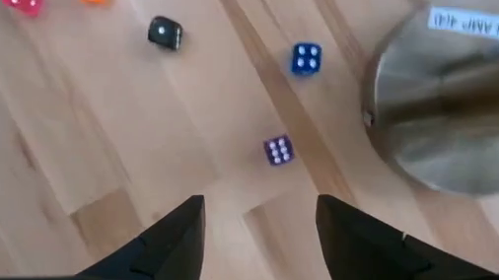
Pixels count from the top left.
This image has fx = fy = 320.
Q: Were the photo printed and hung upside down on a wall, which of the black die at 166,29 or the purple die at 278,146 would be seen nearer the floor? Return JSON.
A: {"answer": "the black die"}
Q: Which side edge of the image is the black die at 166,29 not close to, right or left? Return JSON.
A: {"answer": "right"}
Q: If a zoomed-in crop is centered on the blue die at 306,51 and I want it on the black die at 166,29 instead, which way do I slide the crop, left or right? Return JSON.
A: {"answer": "left"}
